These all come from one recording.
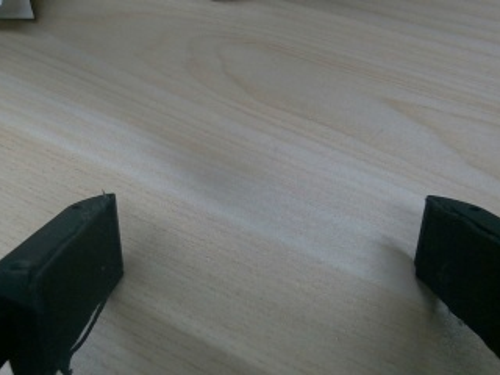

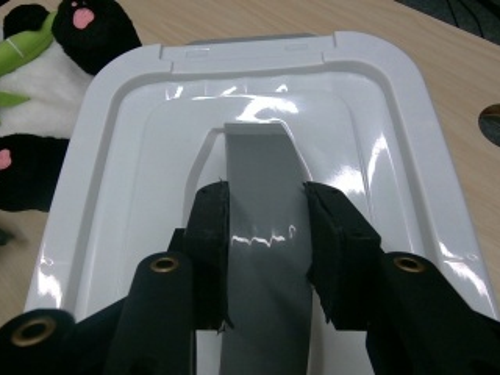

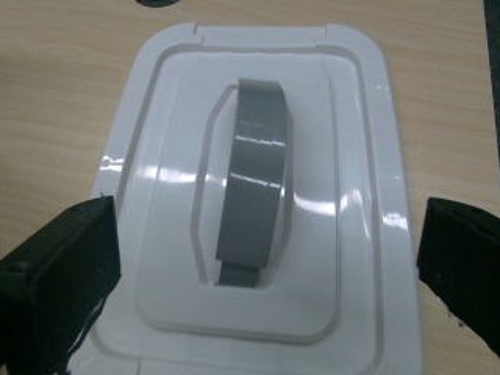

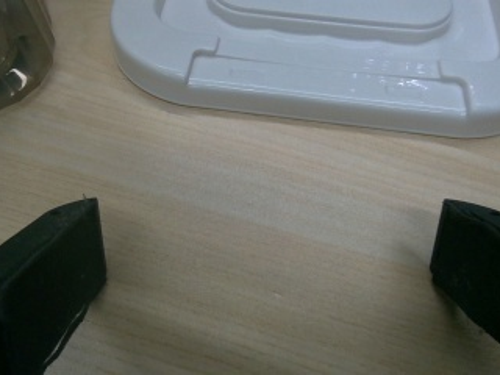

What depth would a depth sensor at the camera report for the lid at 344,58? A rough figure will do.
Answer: 13 centimetres.
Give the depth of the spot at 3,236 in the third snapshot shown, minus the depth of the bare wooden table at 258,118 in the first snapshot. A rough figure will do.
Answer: 6 centimetres.
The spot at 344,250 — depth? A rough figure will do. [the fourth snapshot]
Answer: 10 centimetres.
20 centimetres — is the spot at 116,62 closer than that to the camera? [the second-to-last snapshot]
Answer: Nope.
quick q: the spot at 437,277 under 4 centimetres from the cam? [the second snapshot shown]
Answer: Nope.
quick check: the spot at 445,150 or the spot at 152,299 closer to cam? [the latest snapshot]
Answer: The spot at 152,299.
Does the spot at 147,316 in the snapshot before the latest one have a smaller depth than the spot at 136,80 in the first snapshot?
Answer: Nope.
